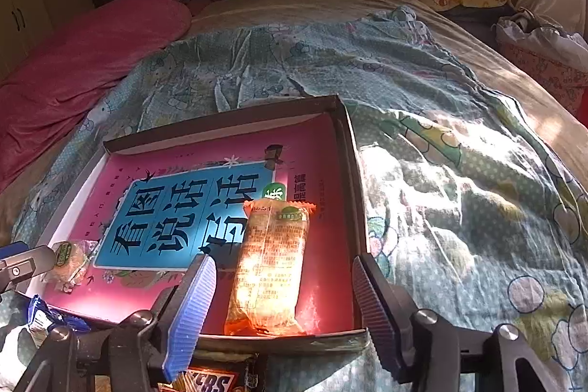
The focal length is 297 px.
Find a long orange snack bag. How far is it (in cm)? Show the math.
Pixel: (273, 270)
Endpoints: (239, 257), (302, 263)
Size in pixels = √((302 − 239)² + (263 − 257)²) = 63 px
Actual size ≈ 3.6 cm
Depth = focal length × actual size / size in pixels = 297 × 3.6 / 63 = 17.0 cm
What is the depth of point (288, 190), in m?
0.240
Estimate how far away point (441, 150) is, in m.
0.231
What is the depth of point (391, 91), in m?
0.343
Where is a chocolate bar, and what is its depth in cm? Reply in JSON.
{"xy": [218, 383], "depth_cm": 13.3}
